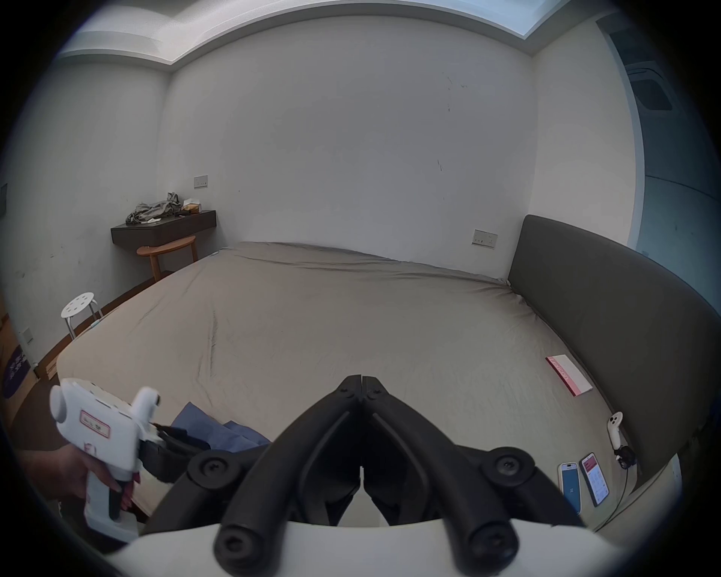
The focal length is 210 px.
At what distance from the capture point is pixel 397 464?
0.200 ft

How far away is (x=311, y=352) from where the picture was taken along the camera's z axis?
562 mm

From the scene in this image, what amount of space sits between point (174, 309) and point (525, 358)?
1.311 m

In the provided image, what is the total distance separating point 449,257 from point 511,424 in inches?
44.78

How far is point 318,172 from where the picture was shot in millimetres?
1221

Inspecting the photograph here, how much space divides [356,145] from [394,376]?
1.265 m

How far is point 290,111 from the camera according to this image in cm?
104.7

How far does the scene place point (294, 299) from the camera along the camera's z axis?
0.799 m

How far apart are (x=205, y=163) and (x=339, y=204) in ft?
3.990

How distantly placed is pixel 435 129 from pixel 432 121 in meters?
0.058

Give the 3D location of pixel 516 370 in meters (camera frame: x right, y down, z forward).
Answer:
(0.509, 0.263, 0.540)

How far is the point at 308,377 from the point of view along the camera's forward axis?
0.481 m

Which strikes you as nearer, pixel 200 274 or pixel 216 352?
pixel 216 352

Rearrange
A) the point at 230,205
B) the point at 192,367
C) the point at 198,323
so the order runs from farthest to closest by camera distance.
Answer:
the point at 230,205 > the point at 198,323 > the point at 192,367

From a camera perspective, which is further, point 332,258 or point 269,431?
point 332,258

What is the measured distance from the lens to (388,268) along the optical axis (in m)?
1.216

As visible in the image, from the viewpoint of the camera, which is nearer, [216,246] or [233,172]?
[233,172]

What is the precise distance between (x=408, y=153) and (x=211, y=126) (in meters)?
1.549

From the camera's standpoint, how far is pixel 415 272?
1.226 m

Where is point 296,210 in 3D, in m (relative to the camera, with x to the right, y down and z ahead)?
(-0.430, -0.528, 1.345)

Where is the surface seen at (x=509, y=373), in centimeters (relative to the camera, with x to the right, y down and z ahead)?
(46.9, 26.4, 53.1)

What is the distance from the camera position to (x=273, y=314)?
0.692 metres

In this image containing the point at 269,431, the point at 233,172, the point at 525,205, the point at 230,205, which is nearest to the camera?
the point at 269,431
